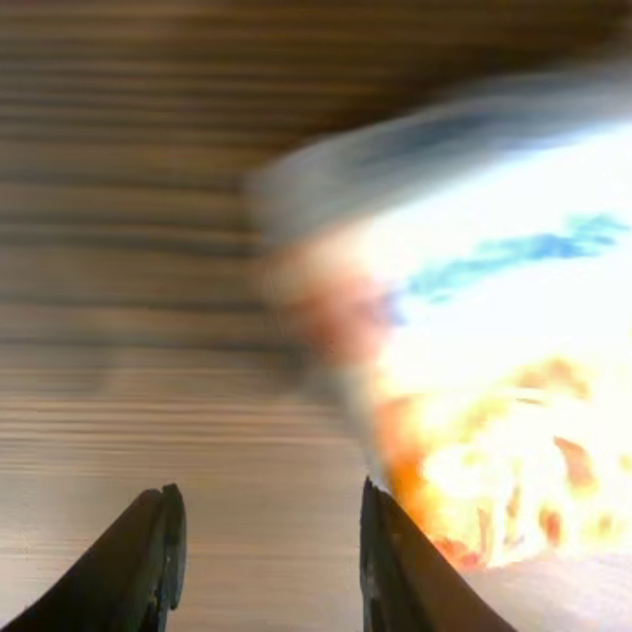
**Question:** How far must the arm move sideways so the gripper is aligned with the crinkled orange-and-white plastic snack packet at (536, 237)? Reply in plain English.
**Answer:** 4.3 cm right or so.

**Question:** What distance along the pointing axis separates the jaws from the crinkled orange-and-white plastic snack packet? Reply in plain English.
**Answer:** About 1.3 cm along the axis.

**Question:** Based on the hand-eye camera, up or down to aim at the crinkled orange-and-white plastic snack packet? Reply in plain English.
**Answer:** Camera frame says up.

